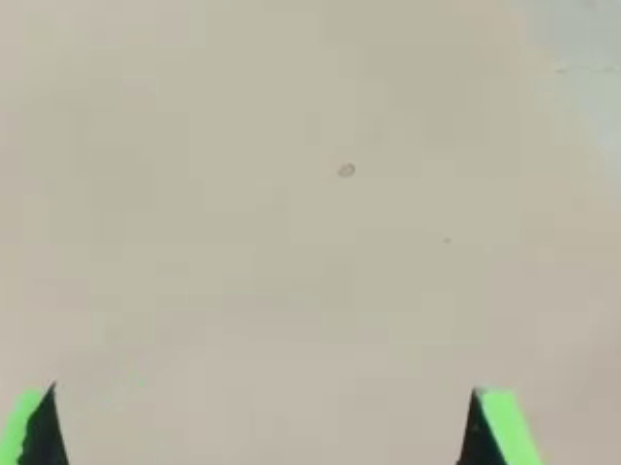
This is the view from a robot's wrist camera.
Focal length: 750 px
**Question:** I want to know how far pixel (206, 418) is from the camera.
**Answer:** 0.507 metres

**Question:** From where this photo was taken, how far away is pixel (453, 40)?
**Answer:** 0.675 metres

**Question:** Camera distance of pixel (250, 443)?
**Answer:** 0.505 metres

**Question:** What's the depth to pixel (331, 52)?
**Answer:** 0.645 metres

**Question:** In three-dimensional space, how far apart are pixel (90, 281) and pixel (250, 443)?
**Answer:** 0.167 metres

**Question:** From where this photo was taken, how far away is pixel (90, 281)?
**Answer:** 0.532 metres

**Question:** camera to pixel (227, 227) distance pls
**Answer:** 0.565 metres

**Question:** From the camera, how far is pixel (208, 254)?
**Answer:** 0.555 metres

